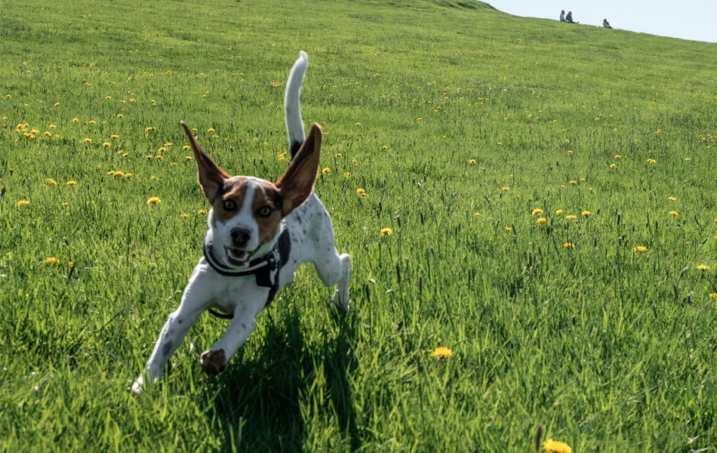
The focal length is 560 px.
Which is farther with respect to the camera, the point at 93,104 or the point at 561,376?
the point at 93,104

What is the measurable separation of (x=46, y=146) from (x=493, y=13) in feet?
172

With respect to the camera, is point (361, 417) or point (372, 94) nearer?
point (361, 417)

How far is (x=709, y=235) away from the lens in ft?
16.0

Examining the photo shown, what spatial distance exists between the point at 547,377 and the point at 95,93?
10764mm

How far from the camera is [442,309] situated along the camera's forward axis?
10.3 ft

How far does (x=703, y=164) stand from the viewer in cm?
829

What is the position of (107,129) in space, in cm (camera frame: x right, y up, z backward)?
(-342, 132, -769)

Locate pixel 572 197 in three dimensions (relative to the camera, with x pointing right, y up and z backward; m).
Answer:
(2.29, 0.31, -6.03)

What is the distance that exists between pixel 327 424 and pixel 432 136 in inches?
310

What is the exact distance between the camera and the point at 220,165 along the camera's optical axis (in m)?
6.40

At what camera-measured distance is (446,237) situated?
4.36 metres

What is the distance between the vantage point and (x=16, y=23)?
2017 centimetres

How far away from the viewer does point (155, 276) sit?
3297 millimetres

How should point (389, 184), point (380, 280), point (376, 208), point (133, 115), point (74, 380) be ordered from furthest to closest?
1. point (133, 115)
2. point (389, 184)
3. point (376, 208)
4. point (380, 280)
5. point (74, 380)

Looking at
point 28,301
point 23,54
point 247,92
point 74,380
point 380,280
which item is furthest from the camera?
point 23,54

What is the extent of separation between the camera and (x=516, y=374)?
2.49 meters

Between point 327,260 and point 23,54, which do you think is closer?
point 327,260

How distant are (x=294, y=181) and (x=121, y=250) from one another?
1943mm

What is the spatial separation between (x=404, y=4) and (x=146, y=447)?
50106 millimetres

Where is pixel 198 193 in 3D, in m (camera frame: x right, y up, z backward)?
(-1.51, 0.31, -5.32)

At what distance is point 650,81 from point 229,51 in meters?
15.8

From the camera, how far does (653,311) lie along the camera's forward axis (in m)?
3.21
